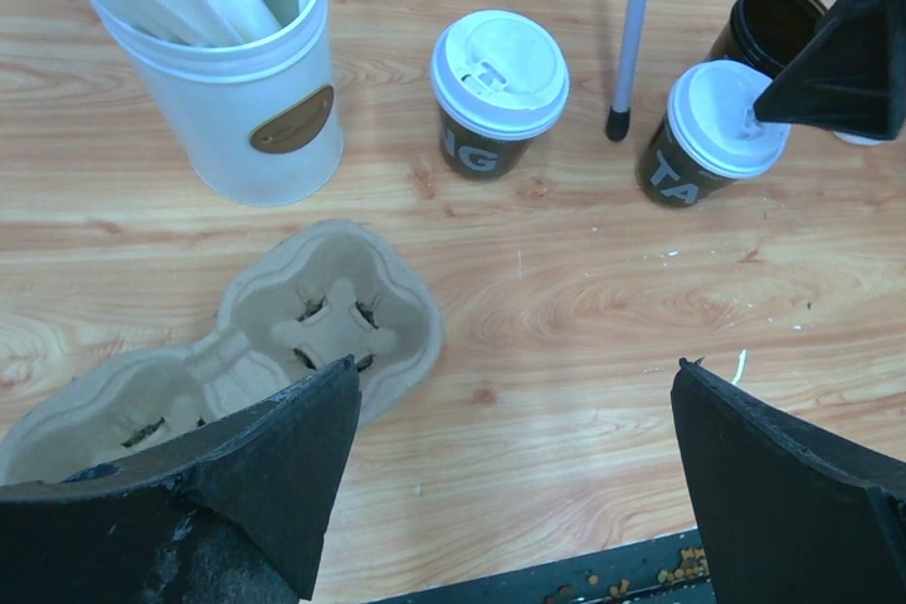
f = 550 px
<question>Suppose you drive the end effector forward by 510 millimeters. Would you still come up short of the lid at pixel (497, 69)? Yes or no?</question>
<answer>no</answer>
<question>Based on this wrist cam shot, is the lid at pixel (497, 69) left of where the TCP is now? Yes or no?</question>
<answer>yes</answer>
